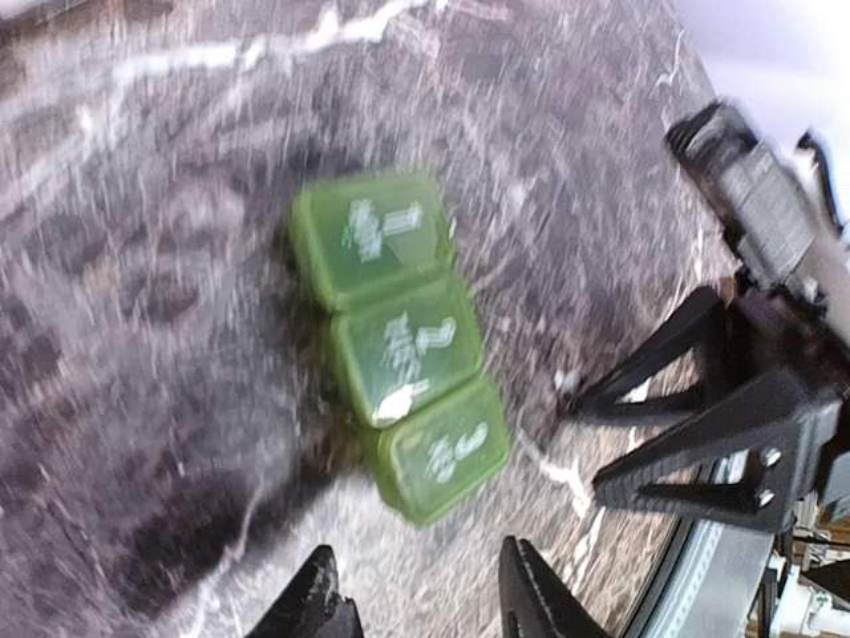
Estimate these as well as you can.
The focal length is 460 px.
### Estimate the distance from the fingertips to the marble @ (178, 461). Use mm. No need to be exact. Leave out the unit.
63

